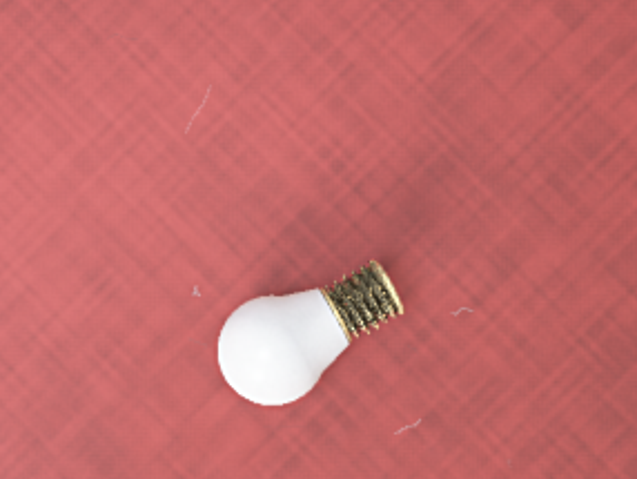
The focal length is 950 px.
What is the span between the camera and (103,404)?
0.710 feet

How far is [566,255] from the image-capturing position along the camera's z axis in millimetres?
223

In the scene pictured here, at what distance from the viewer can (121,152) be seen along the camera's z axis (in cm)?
22.0

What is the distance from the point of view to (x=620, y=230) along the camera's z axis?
223 millimetres

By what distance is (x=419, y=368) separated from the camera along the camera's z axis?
22.0 centimetres

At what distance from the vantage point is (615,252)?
0.22m

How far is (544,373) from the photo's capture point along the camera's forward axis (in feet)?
0.72

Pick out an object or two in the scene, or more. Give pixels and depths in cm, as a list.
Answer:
- bulb (299, 335): 19.8 cm
